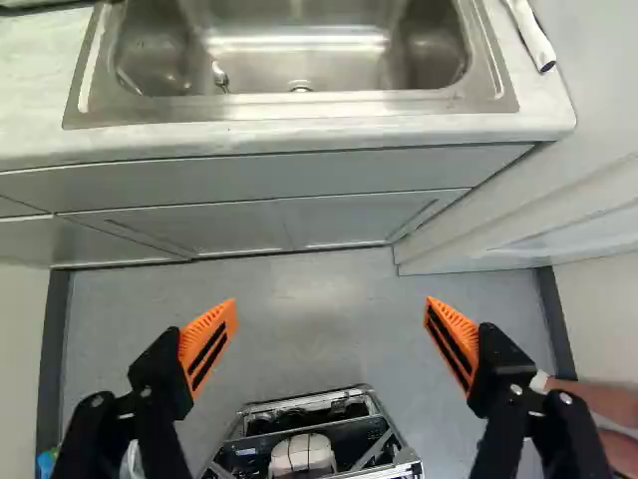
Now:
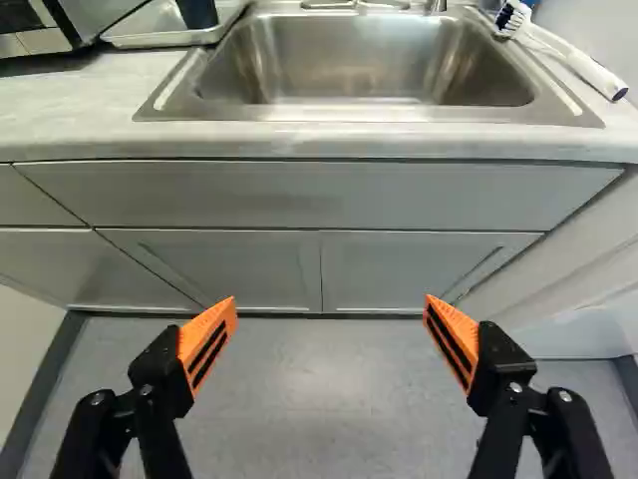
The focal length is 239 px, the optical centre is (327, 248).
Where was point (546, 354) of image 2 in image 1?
[481, 268]
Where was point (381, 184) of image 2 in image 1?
[322, 166]
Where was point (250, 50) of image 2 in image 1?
out of view
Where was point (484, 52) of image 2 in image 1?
out of view
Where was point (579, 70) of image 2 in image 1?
[523, 26]
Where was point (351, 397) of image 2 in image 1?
[323, 313]
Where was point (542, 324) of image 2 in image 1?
[464, 258]
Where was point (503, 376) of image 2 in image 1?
on the gripper
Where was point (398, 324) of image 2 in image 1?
[360, 253]
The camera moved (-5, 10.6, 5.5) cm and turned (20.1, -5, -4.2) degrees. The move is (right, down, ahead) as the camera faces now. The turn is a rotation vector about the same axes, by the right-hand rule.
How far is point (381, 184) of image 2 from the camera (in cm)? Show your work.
In image 1: (322, 166)
Lens distortion: small
Without the rotation = (322, 166) rotated by (-20.1, 5, 4.2) degrees = (345, 253)
Disparity in y = 253 - 184 = 69 px
Pixels from centre = 253 - 248 = 5 px
Depth = (focal length * move down - pixels from centre * move ahead) / disparity = (239 * 10.6 - 5 * 5.5) / 69 = (2533.4 - 27.5) / 69 = 2505.9 / 69 = 36.3 cm
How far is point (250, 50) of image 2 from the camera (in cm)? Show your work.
In image 1: out of view, so can't triangulate
Estimated depth: about 53.2 cm
